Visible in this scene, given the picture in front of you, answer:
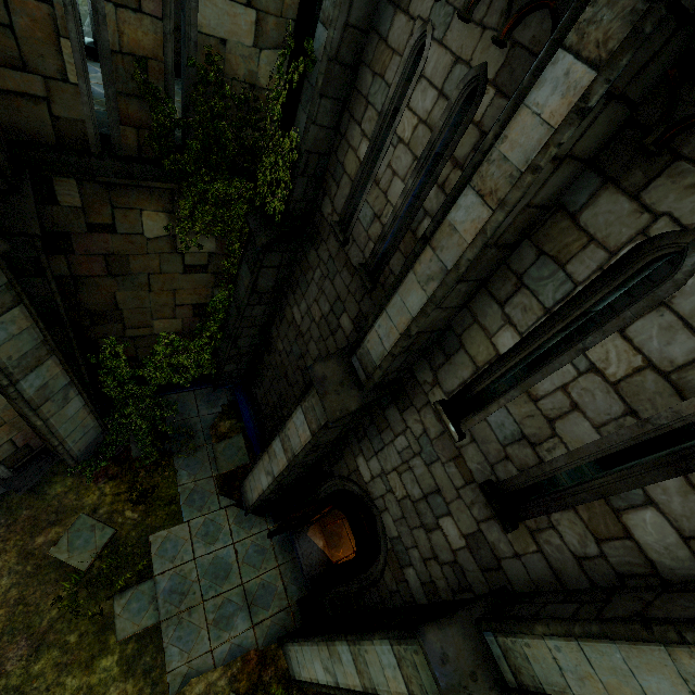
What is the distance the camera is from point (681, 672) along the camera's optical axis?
2035 mm

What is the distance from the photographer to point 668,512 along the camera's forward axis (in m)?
2.36

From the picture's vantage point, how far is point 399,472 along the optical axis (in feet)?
15.8

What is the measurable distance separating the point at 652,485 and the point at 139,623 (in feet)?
27.9

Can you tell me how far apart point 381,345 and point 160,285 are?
207 inches

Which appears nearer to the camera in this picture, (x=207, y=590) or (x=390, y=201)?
(x=390, y=201)

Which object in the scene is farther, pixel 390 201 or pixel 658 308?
pixel 390 201

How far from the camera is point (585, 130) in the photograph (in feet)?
7.15

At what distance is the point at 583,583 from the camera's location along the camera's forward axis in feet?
9.59

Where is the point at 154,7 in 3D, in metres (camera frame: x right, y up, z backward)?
(-2.25, 3.98, -4.06)

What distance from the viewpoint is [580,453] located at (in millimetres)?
2795

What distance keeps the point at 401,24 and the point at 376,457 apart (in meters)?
5.38

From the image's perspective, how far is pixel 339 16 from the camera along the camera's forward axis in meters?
3.99

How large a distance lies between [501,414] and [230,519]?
7.13m

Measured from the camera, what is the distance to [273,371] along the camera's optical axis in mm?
8250

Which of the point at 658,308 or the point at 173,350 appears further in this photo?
the point at 173,350

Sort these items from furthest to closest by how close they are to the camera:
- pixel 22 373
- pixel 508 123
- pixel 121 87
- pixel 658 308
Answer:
pixel 22 373 > pixel 121 87 > pixel 508 123 > pixel 658 308

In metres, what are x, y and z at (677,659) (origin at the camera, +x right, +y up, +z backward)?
(1.94, -1.84, -2.04)

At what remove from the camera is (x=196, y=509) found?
7.91m

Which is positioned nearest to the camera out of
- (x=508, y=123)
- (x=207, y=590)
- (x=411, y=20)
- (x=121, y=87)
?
(x=508, y=123)

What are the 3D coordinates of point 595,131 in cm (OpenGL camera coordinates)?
(159, 138, -222)

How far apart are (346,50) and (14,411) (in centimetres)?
801

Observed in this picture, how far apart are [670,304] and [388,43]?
13.2 ft
